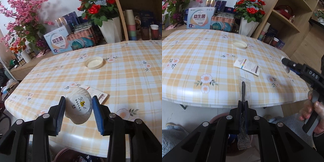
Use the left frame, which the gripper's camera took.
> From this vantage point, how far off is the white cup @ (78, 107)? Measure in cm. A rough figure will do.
approximately 11 cm
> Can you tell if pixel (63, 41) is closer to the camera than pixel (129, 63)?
no
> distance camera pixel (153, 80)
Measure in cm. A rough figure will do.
approximately 23 cm
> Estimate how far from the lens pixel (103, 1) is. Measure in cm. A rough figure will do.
approximately 45 cm
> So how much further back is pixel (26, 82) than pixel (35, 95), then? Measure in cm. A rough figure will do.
approximately 15 cm
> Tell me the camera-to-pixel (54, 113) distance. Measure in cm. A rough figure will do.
approximately 8 cm
